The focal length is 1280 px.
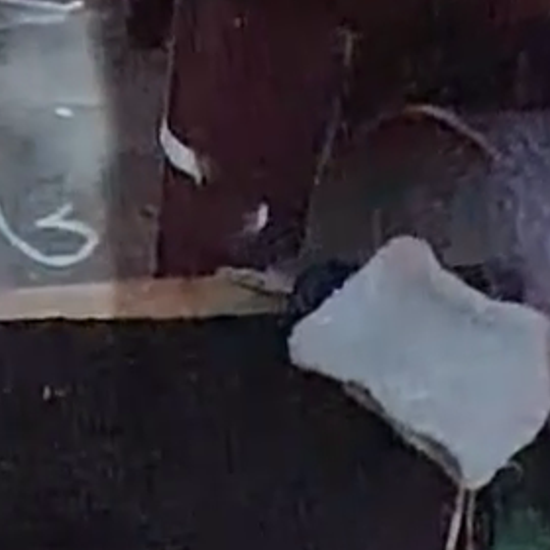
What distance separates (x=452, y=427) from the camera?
0.412 m

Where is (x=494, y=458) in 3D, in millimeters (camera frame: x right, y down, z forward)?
(69, 59, 413)

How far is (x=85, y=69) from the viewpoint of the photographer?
4.425ft

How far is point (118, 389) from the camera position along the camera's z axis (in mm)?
476

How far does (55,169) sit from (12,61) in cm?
19.5

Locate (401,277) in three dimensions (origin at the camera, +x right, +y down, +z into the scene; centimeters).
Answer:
(4.1, 0.1, 42.8)

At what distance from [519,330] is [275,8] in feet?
0.510

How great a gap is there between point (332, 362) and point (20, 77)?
1.017 meters

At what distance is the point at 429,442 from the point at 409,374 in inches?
0.90

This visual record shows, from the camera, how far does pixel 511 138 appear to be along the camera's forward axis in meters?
0.523

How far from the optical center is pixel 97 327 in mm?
487

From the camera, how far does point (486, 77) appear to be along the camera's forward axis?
50.4 cm

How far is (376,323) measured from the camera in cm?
42.5

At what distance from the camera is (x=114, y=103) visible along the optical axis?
4.329 ft

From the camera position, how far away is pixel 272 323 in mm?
477

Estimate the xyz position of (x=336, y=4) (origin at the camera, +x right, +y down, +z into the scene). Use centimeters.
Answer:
(2.1, -9.6, 47.7)
